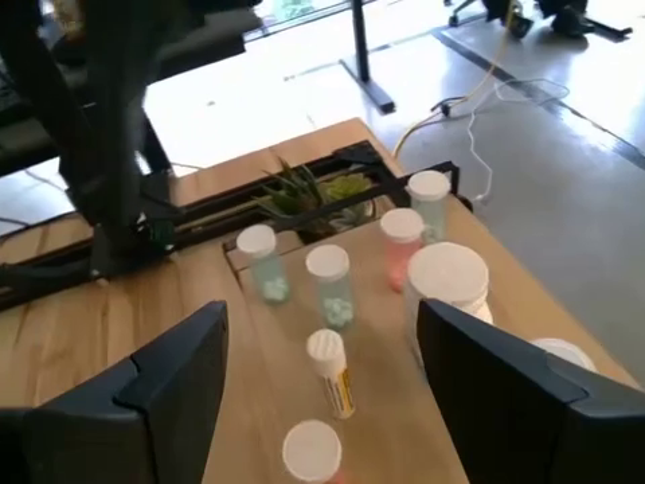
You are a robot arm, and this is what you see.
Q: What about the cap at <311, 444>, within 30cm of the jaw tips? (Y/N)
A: Y.
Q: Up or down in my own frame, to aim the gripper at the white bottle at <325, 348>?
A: down
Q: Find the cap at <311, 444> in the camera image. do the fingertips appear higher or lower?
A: Higher.
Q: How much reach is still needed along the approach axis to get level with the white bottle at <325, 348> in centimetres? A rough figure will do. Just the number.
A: 9
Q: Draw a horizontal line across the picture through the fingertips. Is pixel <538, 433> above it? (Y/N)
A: N.
